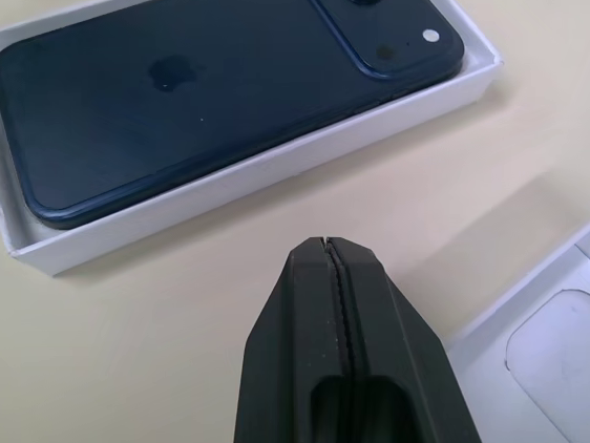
Query: Guess how far the surface at (499,339) is from the lens.
[1] 4.7 cm [2] 13.0 cm [3] 7.8 cm
Result: 2
Query: Guess how far the surface at (154,286) is from the lens.
[1] 85.5 cm [2] 13.2 cm [3] 45.9 cm [4] 24.6 cm
Result: 2
Query: Guess how far the surface at (582,381) is from the lens.
[1] 4.3 cm [2] 7.4 cm [3] 2.5 cm [4] 12.6 cm
Result: 4
Query: Guess how far the surface at (436,240) is from the lens.
[1] 39.5 cm [2] 14.1 cm [3] 23.6 cm [4] 65.9 cm
Result: 2
